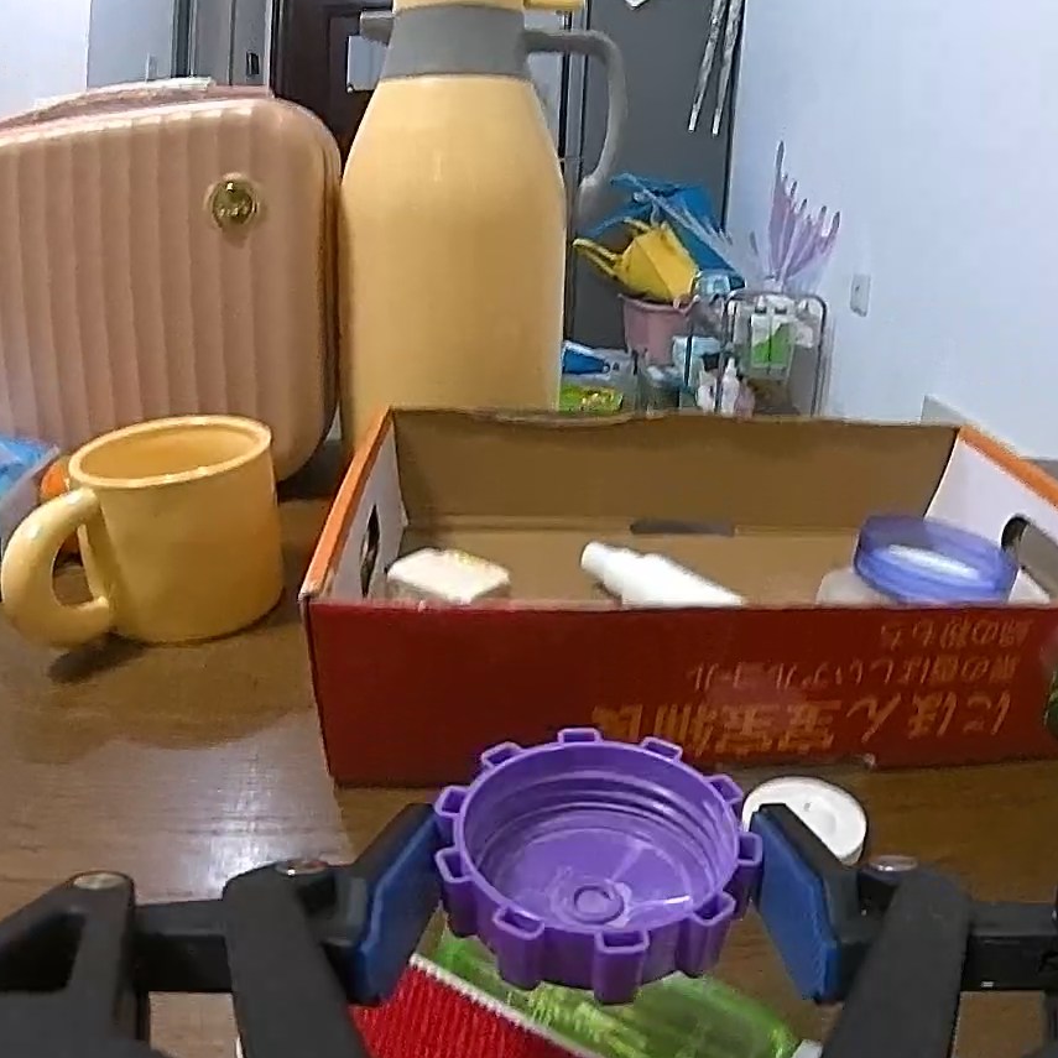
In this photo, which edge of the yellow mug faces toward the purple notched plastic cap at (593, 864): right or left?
Right.
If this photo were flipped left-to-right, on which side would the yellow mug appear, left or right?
Right.
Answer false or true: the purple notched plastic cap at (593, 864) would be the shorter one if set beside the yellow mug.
True.
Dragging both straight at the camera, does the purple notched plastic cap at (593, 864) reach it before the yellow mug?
Yes.
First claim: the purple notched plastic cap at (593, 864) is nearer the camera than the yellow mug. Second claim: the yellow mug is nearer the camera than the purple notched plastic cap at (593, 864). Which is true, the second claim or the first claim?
The first claim.
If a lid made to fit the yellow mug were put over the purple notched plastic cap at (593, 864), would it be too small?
No.
